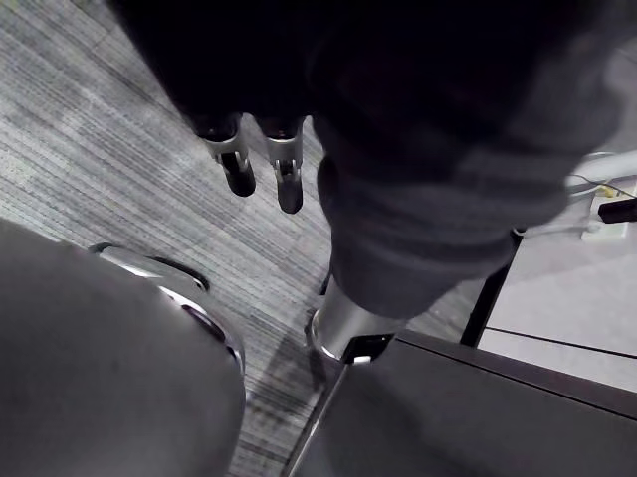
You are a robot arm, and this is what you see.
### Camera distance of point 104,372 (cm)?
about 10.2 cm

### What is the distance between the camera and point 15,217 (cm)?
about 45.2 cm

### Is point 537,237 nearer the camera than point 254,410 is? Yes or no?
no

### I need to know: is point 114,86 over 25 cm from the camera? Yes or no?
yes

